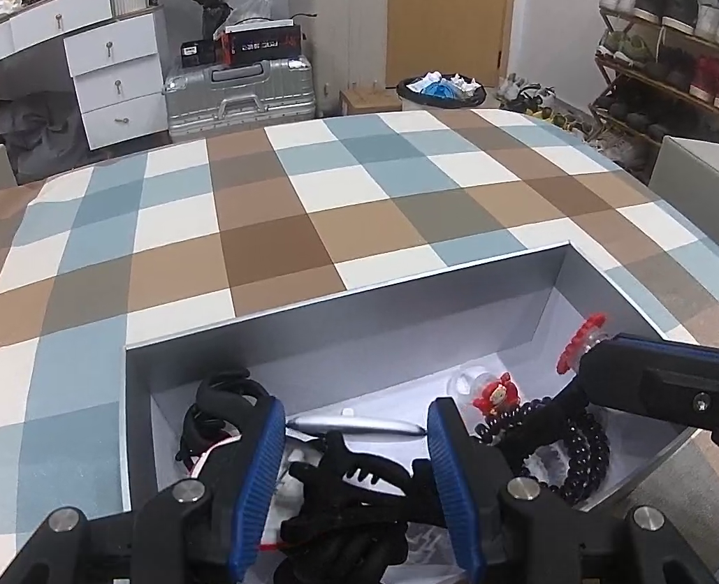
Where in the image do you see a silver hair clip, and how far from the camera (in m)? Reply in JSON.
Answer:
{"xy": [356, 426], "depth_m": 0.170}

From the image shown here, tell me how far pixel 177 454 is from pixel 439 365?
0.388 ft

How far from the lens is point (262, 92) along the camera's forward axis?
120.5cm

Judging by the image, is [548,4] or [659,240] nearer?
[659,240]

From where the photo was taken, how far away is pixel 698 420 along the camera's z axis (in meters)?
0.080

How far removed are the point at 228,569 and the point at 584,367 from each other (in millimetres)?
103

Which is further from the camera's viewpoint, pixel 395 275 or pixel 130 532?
pixel 395 275

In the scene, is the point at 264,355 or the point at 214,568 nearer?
the point at 214,568

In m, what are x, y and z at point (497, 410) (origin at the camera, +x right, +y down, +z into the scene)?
(0.056, 0.048, 0.164)

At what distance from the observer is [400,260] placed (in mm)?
263

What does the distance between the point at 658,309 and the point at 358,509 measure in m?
0.241

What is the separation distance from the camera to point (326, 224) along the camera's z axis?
0.292 meters

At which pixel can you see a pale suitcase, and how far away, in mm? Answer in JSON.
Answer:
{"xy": [342, 9], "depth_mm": 1254}

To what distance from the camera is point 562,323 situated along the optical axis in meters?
0.186

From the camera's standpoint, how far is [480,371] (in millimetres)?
196

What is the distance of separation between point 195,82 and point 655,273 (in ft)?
4.201

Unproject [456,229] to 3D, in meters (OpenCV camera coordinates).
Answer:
(0.067, -0.043, 0.290)

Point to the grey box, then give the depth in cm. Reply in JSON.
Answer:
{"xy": [555, 281], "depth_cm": 18.5}

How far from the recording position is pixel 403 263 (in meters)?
0.260

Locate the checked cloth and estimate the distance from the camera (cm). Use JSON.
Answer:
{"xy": [244, 219], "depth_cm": 29.7}

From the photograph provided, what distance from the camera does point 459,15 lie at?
6.016 feet
